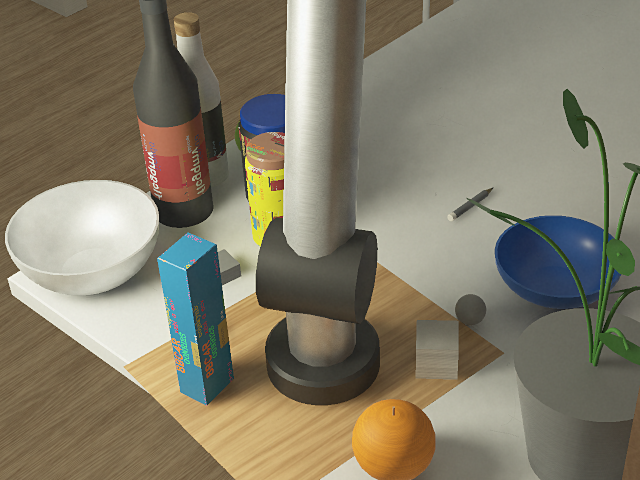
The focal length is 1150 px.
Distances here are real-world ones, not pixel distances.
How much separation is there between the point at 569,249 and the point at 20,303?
1740 mm

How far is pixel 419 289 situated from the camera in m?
1.331

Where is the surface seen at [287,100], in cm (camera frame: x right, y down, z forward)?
(-3.0, -13.0, 107.1)

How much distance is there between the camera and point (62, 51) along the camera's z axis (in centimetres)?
370.1

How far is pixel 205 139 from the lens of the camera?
1.456 meters

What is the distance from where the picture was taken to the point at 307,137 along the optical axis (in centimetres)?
106.3

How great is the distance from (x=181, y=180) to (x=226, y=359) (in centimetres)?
28.3

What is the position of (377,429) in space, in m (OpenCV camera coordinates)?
(0.054, 0.177, 1.077)

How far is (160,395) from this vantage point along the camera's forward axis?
1218 millimetres

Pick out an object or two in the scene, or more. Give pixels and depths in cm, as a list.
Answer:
- pen (468, 205): 143.6 cm
- block (437, 349): 119.2 cm

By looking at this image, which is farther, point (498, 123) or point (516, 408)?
point (498, 123)

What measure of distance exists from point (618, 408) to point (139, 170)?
2319 millimetres

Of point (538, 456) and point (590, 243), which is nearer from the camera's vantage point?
point (538, 456)

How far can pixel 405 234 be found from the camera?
1410 mm

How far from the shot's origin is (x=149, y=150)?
137.7cm

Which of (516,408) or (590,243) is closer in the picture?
(516,408)

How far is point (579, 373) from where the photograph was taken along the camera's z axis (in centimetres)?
103.8

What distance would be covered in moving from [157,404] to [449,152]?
1181 mm
